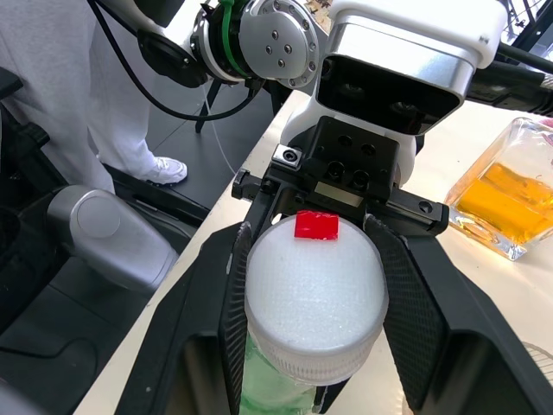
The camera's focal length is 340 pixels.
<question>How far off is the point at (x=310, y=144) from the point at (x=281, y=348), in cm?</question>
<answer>The distance is about 8.0 cm.</answer>
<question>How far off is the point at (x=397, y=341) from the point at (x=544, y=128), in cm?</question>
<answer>The distance is about 31.9 cm.</answer>
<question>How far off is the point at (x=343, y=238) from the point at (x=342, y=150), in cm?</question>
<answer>The distance is about 4.6 cm.</answer>
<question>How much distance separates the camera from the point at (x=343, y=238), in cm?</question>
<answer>It's 9.4 cm away.</answer>
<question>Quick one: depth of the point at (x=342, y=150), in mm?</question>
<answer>Somewhere near 129 mm.</answer>
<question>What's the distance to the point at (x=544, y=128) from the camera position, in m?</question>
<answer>0.299 m or so.</answer>
